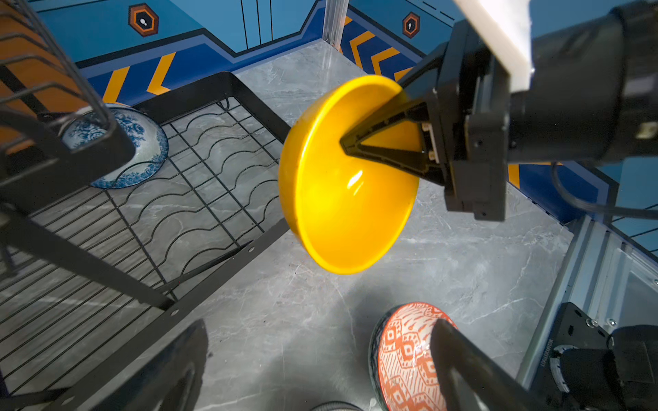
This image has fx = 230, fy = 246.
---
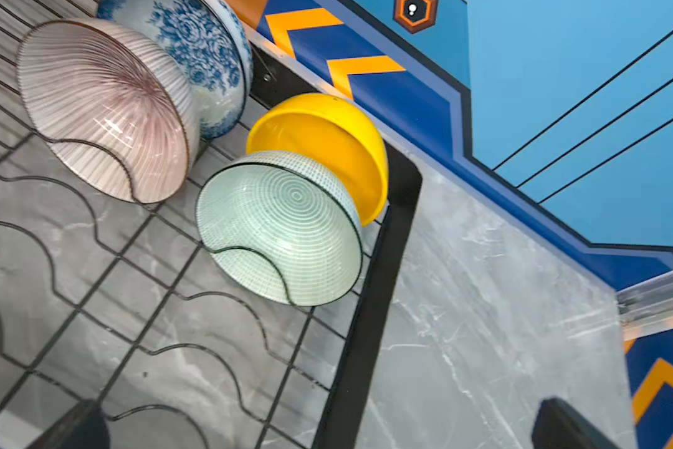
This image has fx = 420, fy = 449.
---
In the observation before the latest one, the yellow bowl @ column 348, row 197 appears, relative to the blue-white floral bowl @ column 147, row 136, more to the right.
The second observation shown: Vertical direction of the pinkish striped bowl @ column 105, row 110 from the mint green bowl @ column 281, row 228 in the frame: up
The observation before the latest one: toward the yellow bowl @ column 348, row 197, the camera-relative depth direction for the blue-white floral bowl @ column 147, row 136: closer
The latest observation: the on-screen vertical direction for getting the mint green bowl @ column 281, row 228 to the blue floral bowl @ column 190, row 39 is up
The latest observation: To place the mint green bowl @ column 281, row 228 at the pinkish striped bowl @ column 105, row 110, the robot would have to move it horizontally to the left in the image.
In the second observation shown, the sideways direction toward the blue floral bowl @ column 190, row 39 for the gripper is left.
